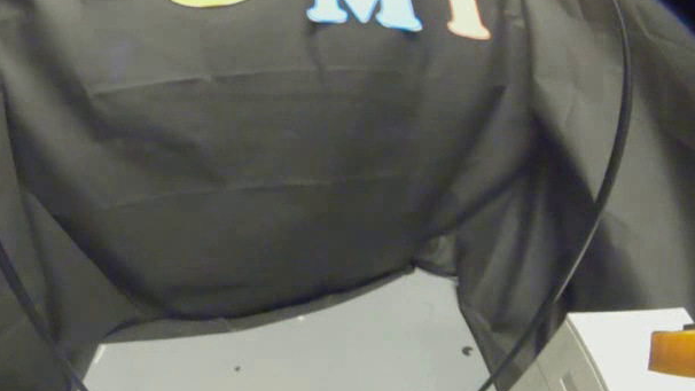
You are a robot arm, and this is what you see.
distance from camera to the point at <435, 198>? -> 1308 mm
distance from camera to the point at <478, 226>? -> 1416 mm
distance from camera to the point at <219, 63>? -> 869 mm
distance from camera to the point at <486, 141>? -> 1295 mm
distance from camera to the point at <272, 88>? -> 944 mm
